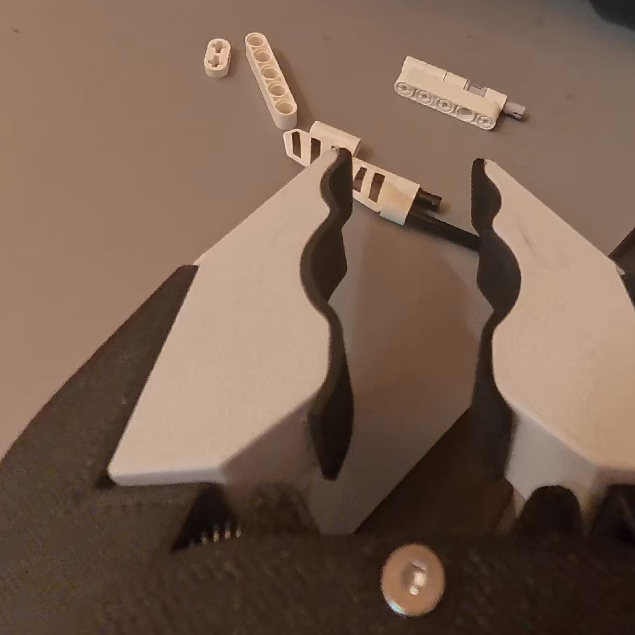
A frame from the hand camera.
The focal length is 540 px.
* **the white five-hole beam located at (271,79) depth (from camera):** 175 mm
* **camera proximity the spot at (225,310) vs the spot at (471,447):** The spot at (225,310)
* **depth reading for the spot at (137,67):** 183 mm
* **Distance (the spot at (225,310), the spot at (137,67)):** 133 mm
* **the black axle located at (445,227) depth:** 159 mm
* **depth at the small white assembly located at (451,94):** 177 mm
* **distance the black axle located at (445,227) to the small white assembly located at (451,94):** 56 mm
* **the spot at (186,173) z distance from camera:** 169 mm
